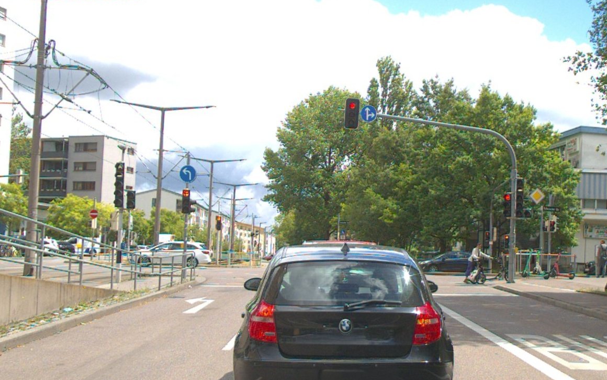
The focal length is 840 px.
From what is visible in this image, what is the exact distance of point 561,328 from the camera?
14723 mm

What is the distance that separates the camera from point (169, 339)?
1243cm

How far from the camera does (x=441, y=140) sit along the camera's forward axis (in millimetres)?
58513

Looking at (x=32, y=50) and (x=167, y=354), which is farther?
(x=32, y=50)

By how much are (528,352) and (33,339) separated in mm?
6846

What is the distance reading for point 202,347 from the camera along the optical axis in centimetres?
1156

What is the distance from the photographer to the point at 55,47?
30945 millimetres

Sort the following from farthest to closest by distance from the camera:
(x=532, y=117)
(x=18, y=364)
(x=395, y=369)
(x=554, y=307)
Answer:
1. (x=532, y=117)
2. (x=554, y=307)
3. (x=18, y=364)
4. (x=395, y=369)

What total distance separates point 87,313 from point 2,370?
5751mm

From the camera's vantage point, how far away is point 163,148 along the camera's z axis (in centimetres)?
5476

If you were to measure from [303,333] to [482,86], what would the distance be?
227ft

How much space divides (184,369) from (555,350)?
17.3 feet

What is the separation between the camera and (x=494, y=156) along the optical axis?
184 feet

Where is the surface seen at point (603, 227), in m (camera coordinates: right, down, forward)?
(23.15, 2.70, 63.80)

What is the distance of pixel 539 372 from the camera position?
9550 millimetres

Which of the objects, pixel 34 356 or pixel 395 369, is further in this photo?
pixel 34 356

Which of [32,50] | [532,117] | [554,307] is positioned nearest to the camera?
[554,307]

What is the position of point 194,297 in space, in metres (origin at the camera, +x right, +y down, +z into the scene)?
(-2.75, 2.60, 21.52)

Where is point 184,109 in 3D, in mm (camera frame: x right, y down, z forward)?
(-7563, -4874, 55066)

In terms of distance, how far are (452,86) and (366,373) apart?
68585 mm

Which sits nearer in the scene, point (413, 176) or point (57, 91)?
point (57, 91)

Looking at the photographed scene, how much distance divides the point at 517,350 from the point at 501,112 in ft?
170

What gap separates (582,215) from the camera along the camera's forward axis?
57.0m
